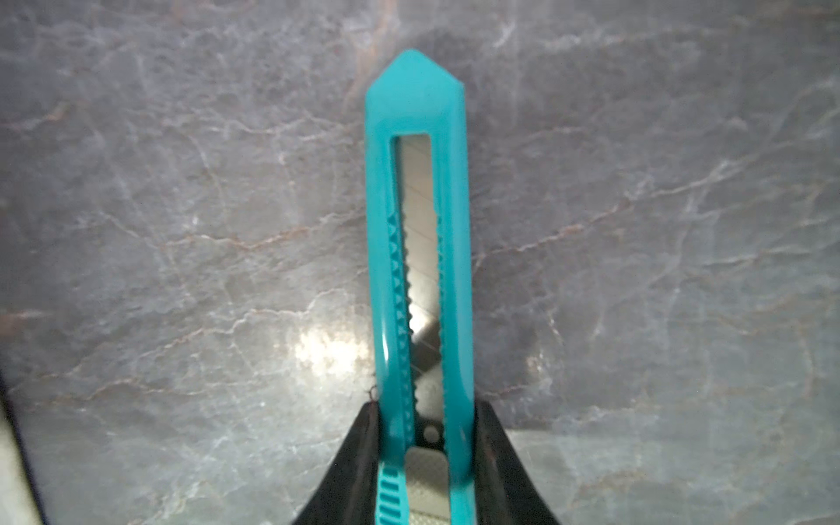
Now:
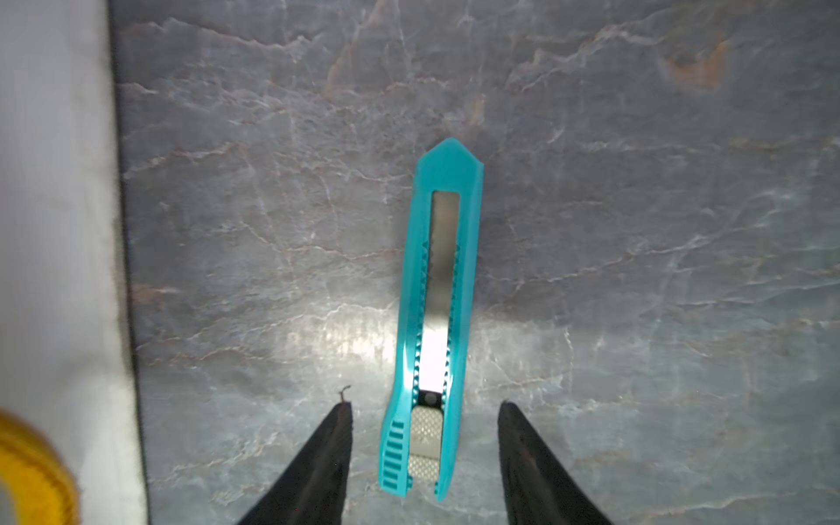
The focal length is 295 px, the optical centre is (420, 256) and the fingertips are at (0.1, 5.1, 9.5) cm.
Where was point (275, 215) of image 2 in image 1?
[143, 198]
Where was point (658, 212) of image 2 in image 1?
[664, 133]
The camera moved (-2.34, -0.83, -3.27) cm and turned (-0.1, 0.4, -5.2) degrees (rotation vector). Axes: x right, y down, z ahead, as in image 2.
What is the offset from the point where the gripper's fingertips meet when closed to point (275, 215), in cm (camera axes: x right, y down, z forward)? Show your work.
In image 1: (143, 198)
Lens distortion: small
Corrected for the turn = (143, 198) rotated by (0.1, -0.4, 5.2) degrees = (145, 172)
Disparity in x = 145 − 275 = -130 px
Pixels from centre = 145 − 420 = -275 px
Depth = (focal length × move right − pixels from centre × move ahead) / disparity = (295 × (-2.34) − (-275) × (-3.27)) / (-130) = (-690.3 − 899.25) / (-130) = -1589.55 / (-130) = 12.2 cm
Right of the camera = (x − centre x) × depth / focal length = (275 − 420) × 12.2 / 295 = -6.0 cm
Down from the camera = (y − centre y) × depth / focal length = (215 − 256) × 12.2 / 295 = -1.7 cm
From the fingertips = (right, down, depth) − fingertips = (-6.0, -1.7, 12.2) − (0.1, 5.1, 9.5) = (-6.1, -6.8, 2.7) cm
Is that point where the fingertips would close? no
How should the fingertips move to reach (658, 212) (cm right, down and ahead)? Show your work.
In image 1: (664, 133)
Lens distortion: small
Corrected for the turn = (664, 133) rotated by (0.1, -0.4, 5.2) degrees = (671, 156)
Disparity in y = 156 − 212 = -56 px
Pixels from centre = 156 − 256 = -100 px
Depth = (focal length × move down − pixels from centre × move ahead) / disparity = (295 × (-0.83) − (-100) × (-3.27)) / (-56) = (-244.85 − 327) / (-56) = -571.85 / (-56) = 10.2 cm
Right of the camera = (x − centre x) × depth / focal length = (658 − 420) × 10.2 / 295 = 8.2 cm
Down from the camera = (y − centre y) × depth / focal length = (212 − 256) × 10.2 / 295 = -1.5 cm
From the fingertips = (right, down, depth) − fingertips = (8.2, -1.5, 10.2) − (0.1, 5.1, 9.5) = (8.1, -6.6, 0.7) cm
Is that point where the fingertips would close? no
